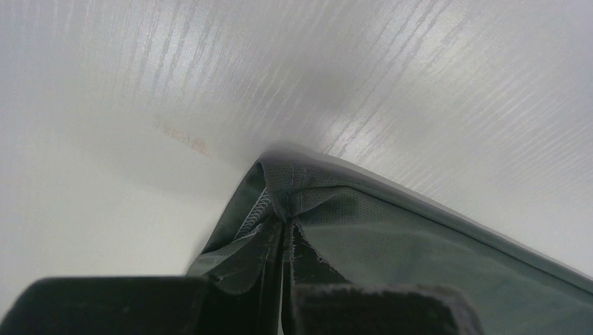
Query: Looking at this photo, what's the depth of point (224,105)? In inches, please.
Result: 4.8 inches
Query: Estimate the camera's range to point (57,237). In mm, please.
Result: 181 millimeters
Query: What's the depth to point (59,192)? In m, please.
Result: 0.157 meters
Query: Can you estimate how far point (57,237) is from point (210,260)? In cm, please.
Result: 9.5 centimeters
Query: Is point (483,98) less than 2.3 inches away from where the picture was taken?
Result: no
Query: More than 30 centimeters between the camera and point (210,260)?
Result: no
